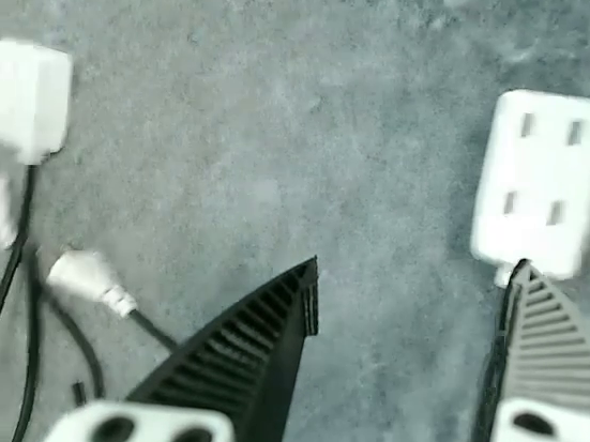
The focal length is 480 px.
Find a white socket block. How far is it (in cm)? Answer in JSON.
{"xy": [35, 73], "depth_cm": 21.6}
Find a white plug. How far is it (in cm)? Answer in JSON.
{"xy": [80, 273], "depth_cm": 24.1}
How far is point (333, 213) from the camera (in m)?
0.178
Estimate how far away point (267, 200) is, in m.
0.190
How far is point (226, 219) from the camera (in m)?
0.199
